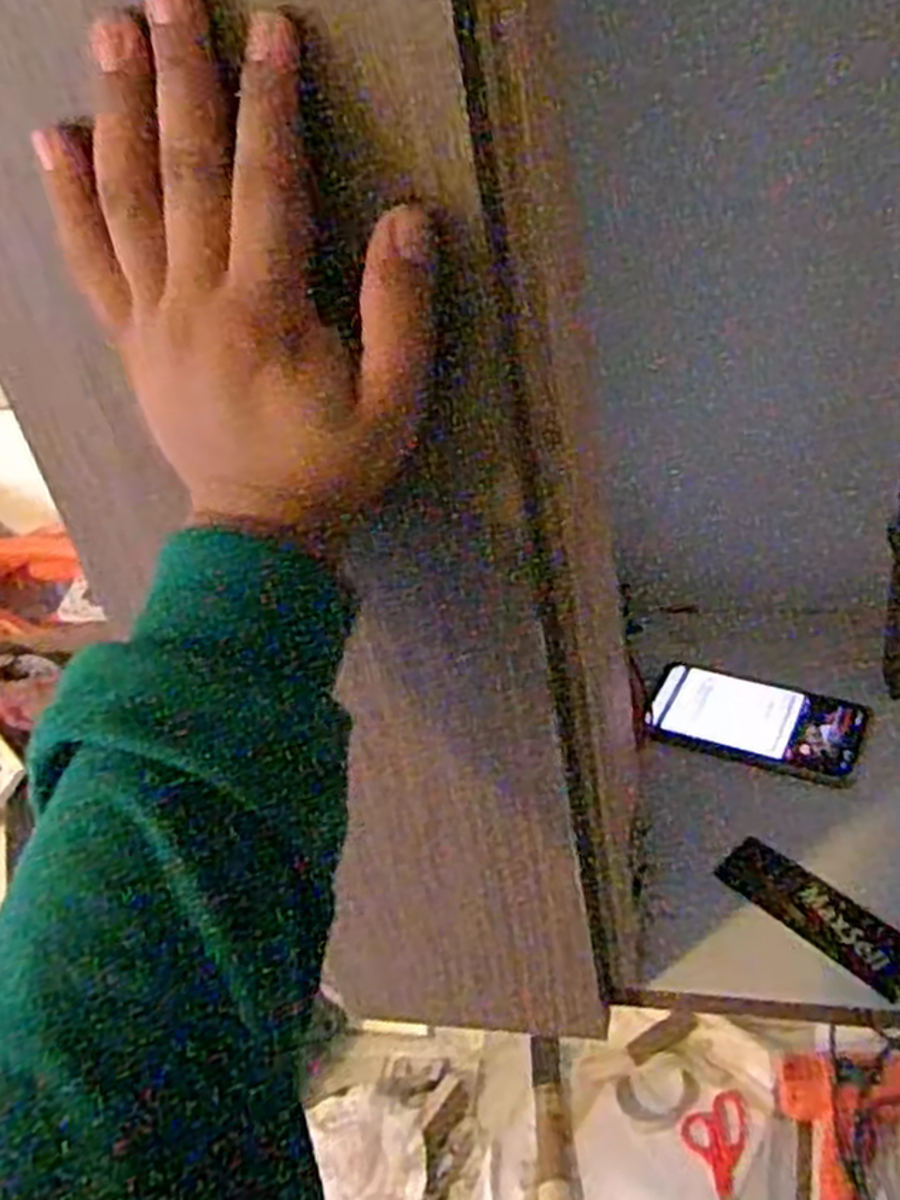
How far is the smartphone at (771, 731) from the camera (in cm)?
74.8
